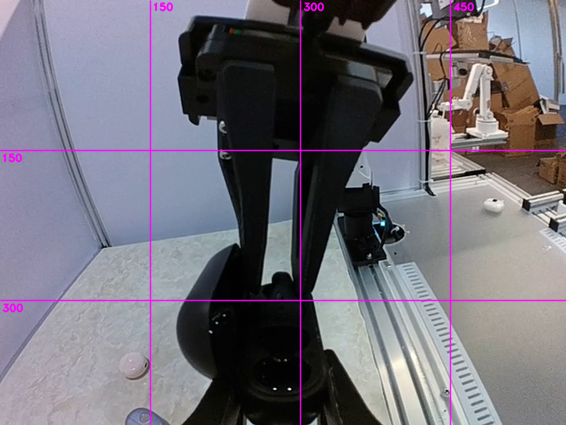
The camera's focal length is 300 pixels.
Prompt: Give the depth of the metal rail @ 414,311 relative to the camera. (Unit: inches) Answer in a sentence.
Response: It's roughly 16.7 inches from the lens.

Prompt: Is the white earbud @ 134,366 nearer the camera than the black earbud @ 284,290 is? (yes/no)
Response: No.

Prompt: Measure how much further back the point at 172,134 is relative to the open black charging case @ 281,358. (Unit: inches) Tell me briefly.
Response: 26.9 inches more distance.

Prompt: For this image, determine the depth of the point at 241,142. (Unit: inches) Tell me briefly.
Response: Maybe 3.8 inches.

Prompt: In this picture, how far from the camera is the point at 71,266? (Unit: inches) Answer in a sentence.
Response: I'd estimate 28.4 inches.

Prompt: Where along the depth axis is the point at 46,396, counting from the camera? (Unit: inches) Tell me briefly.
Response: About 13.3 inches.

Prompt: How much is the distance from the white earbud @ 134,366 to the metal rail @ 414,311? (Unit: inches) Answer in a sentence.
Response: I'd say 17.6 inches.

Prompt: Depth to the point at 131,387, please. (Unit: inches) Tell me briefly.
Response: Maybe 14.5 inches.

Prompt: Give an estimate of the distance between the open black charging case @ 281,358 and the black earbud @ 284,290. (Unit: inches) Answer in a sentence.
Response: I'd say 1.2 inches.

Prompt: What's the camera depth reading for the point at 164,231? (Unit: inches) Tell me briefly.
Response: Approximately 34.6 inches.

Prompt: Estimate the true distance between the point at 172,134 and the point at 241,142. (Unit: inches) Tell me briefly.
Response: Best guess: 29.2 inches.

